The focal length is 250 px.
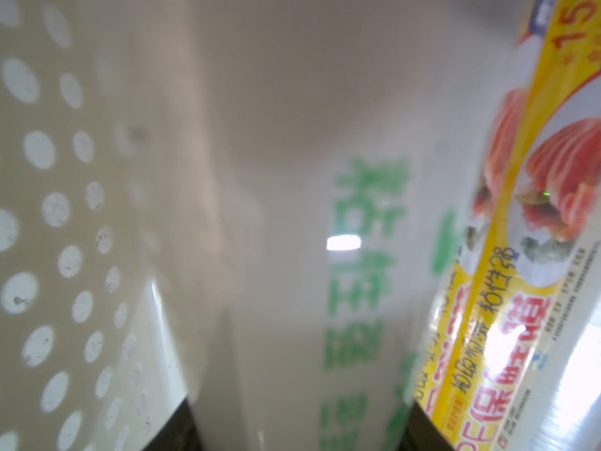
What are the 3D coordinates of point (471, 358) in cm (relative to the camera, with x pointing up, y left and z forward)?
(-5.5, -7.7, 11.3)

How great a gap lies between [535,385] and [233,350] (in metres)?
0.153

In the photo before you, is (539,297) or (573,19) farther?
(539,297)

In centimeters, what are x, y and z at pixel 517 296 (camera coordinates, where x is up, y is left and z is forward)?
(-2.6, -8.6, 10.0)

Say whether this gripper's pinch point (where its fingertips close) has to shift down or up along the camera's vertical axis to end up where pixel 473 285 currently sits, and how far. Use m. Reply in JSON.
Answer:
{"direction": "up", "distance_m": 0.026}

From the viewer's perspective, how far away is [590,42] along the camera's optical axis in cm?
7.4

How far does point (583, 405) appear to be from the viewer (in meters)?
0.121

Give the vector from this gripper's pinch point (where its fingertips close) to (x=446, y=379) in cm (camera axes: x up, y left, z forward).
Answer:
(-1.9, -7.0, 2.5)

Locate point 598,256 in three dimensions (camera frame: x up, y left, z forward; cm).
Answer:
(-1.1, -11.8, 9.9)

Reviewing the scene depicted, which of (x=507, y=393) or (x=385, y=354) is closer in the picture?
(x=385, y=354)

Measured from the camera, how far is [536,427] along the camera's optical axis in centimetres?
13.0

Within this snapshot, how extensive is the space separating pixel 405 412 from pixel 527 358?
0.086m

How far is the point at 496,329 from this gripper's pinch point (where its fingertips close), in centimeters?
8.3

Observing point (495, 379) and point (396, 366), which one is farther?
point (495, 379)

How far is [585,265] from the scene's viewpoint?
0.101 meters

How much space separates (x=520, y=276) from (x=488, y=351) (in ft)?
0.114

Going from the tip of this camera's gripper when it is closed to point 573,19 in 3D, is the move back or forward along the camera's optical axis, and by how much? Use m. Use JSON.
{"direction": "back", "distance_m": 0.022}

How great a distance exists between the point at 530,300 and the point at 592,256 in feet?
0.098

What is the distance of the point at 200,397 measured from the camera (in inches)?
2.82

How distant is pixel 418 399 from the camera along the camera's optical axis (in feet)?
0.427

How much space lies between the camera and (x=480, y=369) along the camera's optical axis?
11.2 centimetres

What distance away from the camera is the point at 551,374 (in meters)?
0.119

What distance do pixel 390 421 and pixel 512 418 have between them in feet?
0.363

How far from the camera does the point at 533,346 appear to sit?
0.112 meters

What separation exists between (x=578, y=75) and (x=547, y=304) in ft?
0.257
